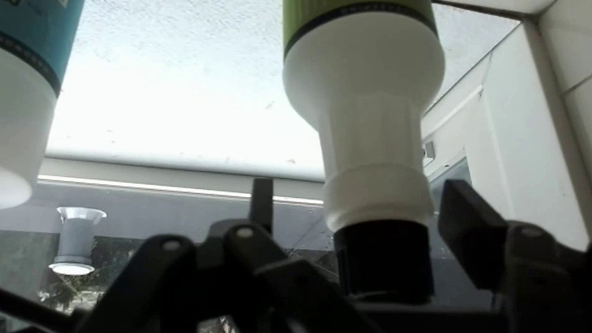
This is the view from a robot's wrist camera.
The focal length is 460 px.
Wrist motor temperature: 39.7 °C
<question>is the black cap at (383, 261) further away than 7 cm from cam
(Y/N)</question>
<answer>Y</answer>
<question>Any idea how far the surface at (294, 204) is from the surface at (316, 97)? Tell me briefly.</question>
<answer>roughly 44.1 cm</answer>
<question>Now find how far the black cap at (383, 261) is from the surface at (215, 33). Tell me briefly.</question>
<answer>About 24.4 cm apart.</answer>
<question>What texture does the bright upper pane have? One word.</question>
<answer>Frosted</answer>
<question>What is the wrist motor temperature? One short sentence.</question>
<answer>The wrist motor is at 39.7 °C.</answer>
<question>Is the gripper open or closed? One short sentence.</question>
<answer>The gripper is open.</answer>
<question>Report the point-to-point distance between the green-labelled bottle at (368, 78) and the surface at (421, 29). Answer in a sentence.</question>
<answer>They're about 2.9 cm apart.</answer>
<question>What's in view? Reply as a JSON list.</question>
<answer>["green and white bottle with a black cap", "blue and white bottle", "black gripper", "window", "grey cylindrical object", "white tiles"]</answer>
